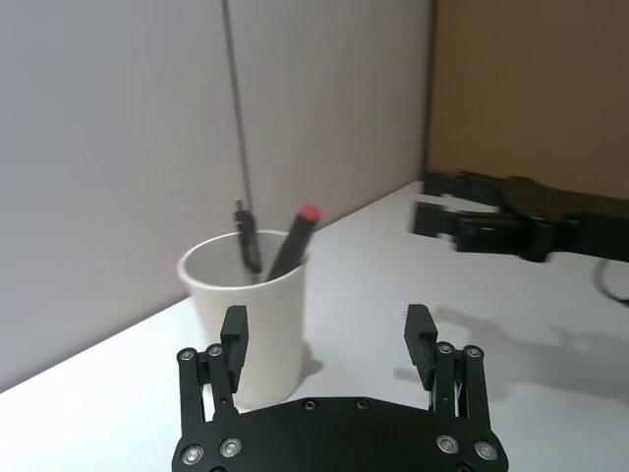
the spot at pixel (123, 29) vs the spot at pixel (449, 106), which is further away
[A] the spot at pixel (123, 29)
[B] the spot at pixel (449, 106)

B

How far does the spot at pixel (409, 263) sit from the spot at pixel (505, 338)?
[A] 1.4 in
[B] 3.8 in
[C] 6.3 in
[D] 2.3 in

C

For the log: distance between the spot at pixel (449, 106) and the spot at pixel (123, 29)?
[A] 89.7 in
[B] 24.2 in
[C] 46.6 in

B

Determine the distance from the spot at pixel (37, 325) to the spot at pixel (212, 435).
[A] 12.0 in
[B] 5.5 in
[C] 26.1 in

A

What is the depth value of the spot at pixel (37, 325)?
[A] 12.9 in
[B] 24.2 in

A

